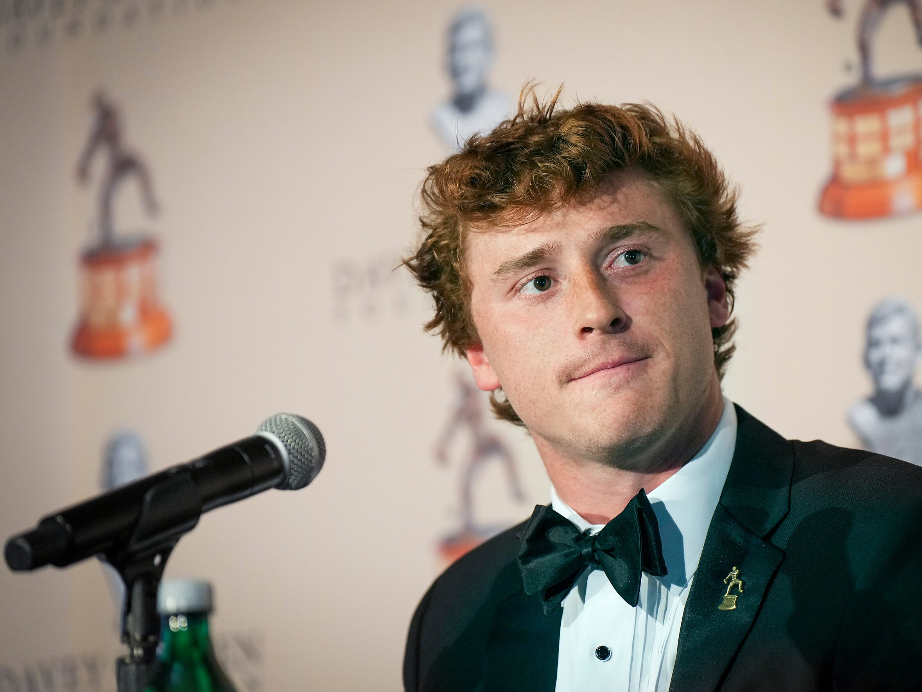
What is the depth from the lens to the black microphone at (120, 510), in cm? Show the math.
Edges: (10, 569), (319, 431)
Actual size parallel to the image plane ≈ 19.9 cm
Size in pixels = √((319 − 10)² + (569 − 431)²) = 338 px
Focal length ≈ 5170 px
Distance from the camera = focal length × actual size / size in pixels = 5170 × 19.9 / 338 = 304.4 cm
